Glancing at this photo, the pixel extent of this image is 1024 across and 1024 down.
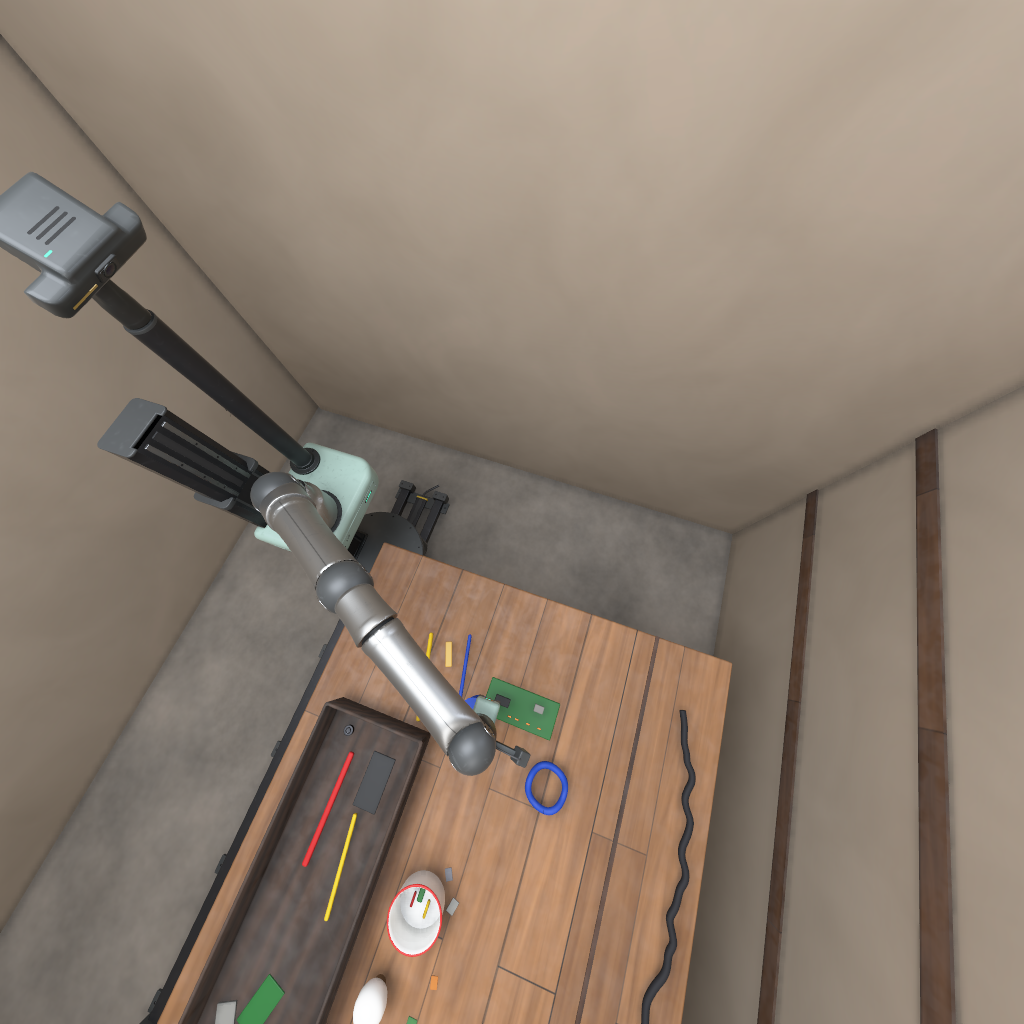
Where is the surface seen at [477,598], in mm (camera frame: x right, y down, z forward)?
(-99, 248, 1062)

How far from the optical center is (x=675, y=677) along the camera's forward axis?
3.226 ft

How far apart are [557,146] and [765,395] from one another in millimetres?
794

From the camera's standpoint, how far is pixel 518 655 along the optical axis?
1.01m

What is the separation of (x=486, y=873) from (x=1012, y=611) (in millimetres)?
1194

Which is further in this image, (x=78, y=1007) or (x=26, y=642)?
(x=78, y=1007)

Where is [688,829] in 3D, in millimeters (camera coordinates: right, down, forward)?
(411, 739, 863)

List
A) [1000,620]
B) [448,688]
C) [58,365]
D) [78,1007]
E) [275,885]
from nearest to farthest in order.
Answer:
[448,688]
[1000,620]
[275,885]
[58,365]
[78,1007]

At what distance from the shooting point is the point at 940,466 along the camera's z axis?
91.2 cm

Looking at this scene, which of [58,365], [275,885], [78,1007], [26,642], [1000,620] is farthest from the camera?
[78,1007]

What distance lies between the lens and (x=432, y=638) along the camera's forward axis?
1.02 metres

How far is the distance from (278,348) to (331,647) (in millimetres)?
1386

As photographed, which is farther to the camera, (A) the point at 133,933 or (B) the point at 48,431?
(A) the point at 133,933

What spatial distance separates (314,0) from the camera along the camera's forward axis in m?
0.61

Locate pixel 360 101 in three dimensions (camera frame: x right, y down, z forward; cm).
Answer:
(-29.5, -79.8, 72.1)

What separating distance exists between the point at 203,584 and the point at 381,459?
3.399 feet

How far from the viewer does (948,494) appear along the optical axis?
34.32 inches

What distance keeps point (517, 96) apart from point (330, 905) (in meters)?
1.66

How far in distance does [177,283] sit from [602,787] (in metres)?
2.09

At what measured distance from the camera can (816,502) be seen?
1.31 metres

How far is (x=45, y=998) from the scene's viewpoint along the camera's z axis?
1347 millimetres

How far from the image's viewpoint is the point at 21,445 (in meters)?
1.07

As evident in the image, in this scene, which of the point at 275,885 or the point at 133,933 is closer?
the point at 275,885
